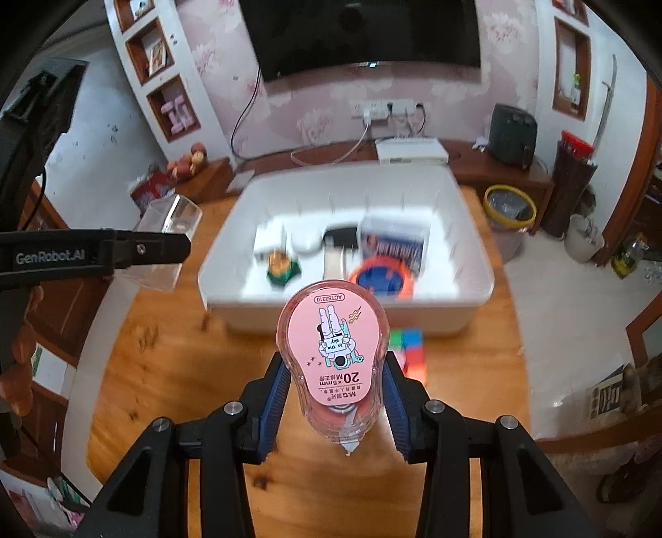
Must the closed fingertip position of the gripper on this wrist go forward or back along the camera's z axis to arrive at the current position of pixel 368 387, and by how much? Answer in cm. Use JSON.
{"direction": "back", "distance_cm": 3.4}

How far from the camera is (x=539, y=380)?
0.727 m

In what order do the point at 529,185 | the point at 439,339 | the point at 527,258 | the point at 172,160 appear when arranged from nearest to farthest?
the point at 439,339 → the point at 529,185 → the point at 527,258 → the point at 172,160

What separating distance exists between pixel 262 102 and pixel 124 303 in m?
1.641

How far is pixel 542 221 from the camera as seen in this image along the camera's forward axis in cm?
105.9

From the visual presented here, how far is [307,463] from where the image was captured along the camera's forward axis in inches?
8.53

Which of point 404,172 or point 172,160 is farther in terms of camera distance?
point 172,160

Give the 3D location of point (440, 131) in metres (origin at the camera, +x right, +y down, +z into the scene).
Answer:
(0.576, -0.876, 1.100)

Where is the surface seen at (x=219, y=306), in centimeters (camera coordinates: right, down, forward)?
(-12.2, 1.5, 25.0)

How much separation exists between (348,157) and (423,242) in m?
1.027

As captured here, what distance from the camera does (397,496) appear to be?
18.2 cm

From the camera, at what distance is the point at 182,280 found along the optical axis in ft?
1.317

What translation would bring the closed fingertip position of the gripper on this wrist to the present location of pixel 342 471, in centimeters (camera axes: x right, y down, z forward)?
(0.6, 13.9, 7.8)

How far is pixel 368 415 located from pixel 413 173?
353 millimetres

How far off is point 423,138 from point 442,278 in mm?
1234

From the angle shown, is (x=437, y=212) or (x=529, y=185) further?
(x=529, y=185)

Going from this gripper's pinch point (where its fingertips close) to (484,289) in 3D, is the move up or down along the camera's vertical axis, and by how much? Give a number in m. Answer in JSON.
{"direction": "up", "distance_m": 0.040}

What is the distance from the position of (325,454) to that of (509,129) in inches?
52.84

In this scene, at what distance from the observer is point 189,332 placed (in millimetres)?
334

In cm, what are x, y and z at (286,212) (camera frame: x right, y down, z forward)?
(-8.5, -14.0, 42.8)

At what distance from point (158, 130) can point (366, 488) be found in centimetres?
179.7

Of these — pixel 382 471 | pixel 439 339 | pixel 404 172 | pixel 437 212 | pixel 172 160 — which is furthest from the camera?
pixel 172 160

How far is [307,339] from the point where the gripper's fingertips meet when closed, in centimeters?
3.6

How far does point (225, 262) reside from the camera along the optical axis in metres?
0.315

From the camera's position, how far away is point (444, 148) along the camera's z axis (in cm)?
106.8

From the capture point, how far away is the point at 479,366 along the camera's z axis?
24.1cm
